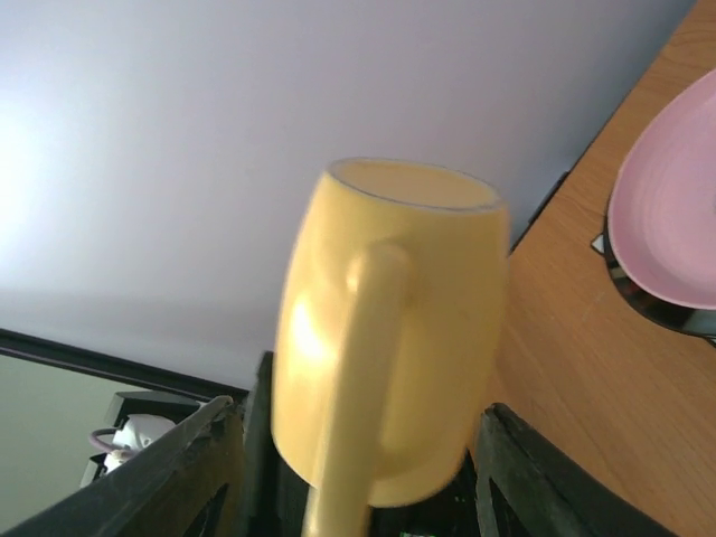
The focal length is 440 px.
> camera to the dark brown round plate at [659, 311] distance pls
33.5 centimetres
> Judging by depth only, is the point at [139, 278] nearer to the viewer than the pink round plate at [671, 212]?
no
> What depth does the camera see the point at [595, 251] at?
44.5 centimetres
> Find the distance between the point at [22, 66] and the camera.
50.4 centimetres
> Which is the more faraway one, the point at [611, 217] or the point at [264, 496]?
the point at [611, 217]
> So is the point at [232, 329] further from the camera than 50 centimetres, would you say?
yes
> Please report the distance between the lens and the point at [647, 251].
36.7 centimetres
